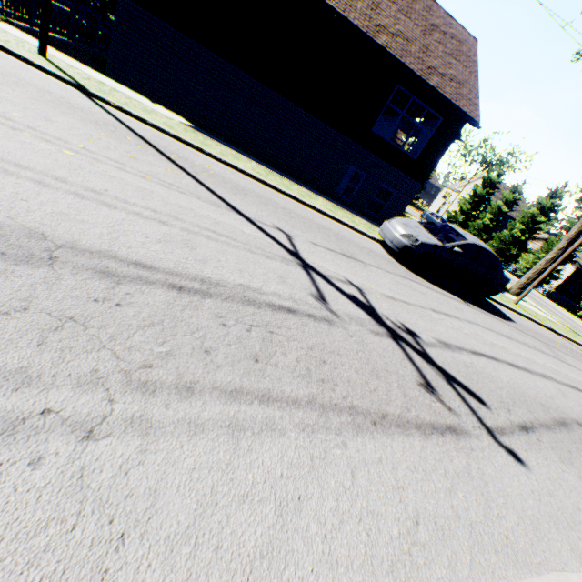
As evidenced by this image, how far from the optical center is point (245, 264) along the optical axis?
3.82 metres

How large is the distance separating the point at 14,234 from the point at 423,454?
152 inches

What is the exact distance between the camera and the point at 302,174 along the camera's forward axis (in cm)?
1473

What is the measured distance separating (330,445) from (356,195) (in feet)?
49.7

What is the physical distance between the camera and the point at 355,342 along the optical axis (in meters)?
3.59

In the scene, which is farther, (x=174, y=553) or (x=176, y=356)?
(x=176, y=356)

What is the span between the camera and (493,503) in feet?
8.29

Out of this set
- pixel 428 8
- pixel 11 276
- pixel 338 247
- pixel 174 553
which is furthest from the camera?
pixel 428 8

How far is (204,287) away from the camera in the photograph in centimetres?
295

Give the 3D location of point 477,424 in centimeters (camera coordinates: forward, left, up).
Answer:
(347, -223, -159)

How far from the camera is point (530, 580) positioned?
208cm

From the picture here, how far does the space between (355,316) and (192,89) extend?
13228mm

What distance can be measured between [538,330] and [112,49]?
2027 centimetres

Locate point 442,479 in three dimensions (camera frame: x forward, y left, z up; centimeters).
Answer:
(244, -127, -158)

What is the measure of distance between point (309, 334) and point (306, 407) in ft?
3.29

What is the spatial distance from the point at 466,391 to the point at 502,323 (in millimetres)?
6629

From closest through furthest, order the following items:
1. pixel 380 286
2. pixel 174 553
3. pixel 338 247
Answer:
pixel 174 553 < pixel 380 286 < pixel 338 247

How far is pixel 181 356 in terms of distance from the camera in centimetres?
214

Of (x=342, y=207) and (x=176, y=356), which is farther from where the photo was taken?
(x=342, y=207)

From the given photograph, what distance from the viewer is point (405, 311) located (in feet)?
17.9

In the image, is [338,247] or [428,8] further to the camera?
[428,8]

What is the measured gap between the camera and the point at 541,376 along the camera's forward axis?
254 inches

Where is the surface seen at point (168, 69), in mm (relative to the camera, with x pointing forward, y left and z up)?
(12008, 5047, 9137)
